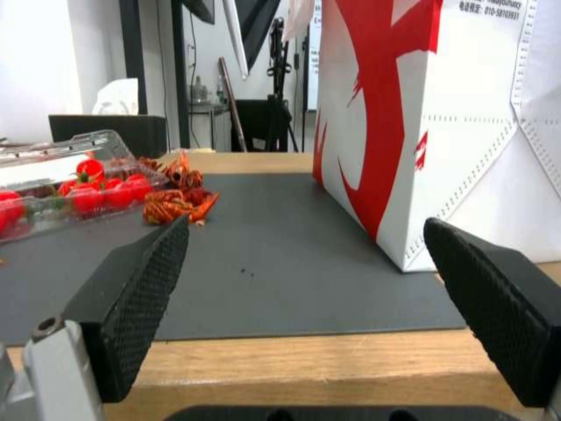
(1) Please report the distance between the lens and the spot at (x=483, y=171). In cm, please. No need to be exact. Format: JSON
Solution: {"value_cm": 23}
(2) How far is the bag at (x=444, y=117) from where the picture was taken? In cm, please. No need to be exact. Format: JSON
Solution: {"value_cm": 21}
(3) Depth estimate for the spot at (x=265, y=385), please. In cm, please. No need to be exact. Format: JSON
Solution: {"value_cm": 15}
(4) Can you tell me whether the spot at (x=104, y=38) or the spot at (x=437, y=320) is closer to the camera? Format: JSON
Solution: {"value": "spot at (x=437, y=320)"}
(5) What's the distance from my viewpoint to the spot at (x=395, y=258)? In cm, please. No need to be exact. Format: JSON
Solution: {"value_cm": 24}
(6) Which one is deeper in the image, the spot at (x=426, y=42) or the spot at (x=239, y=117)? Format: JSON
Solution: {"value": "spot at (x=239, y=117)"}
